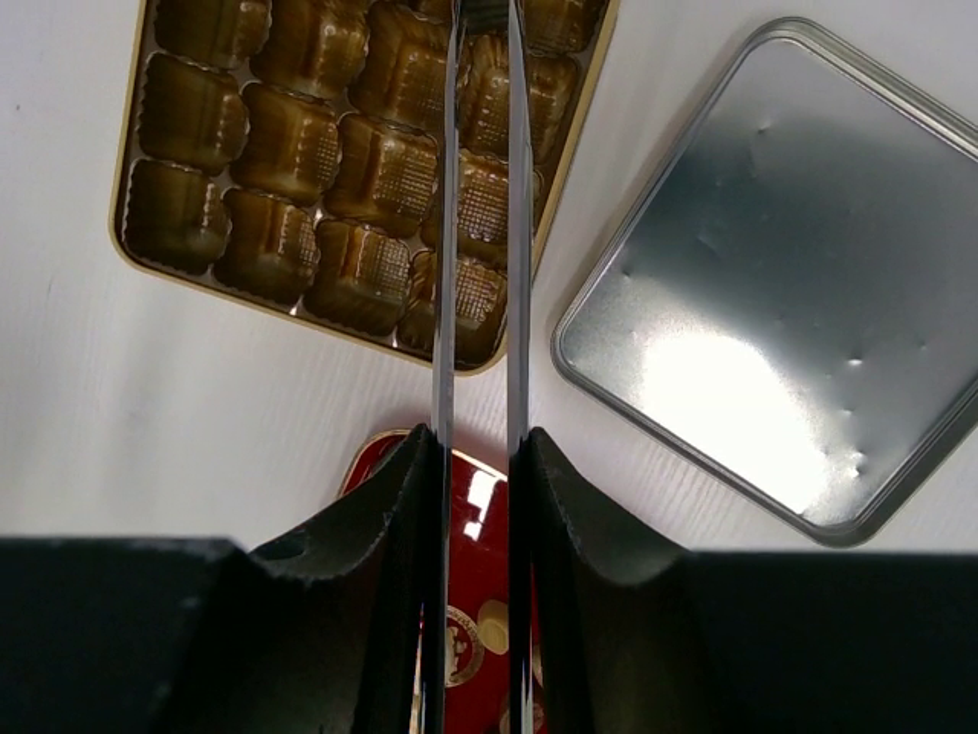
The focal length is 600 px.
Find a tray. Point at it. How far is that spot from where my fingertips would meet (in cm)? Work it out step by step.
Where the fingertips would meet: at (479, 439), depth ~ 14.9 cm
Tray: at (775, 312), depth ~ 28.2 cm
Ahead = object depth - fingertip depth = 28.2 - 14.9 = 13.3 cm
Right of the fingertips ~ 13.7 cm
Down from the fingertips ~ -4.3 cm
Total distance = sqrt(ahead**2 + right**2 + down**2) = sqrt(13.3**2 + 13.7**2 + (-4.3)**2) = 19.6 cm
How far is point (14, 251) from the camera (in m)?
0.324
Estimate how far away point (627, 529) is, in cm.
8.6
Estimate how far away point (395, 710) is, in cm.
8.3
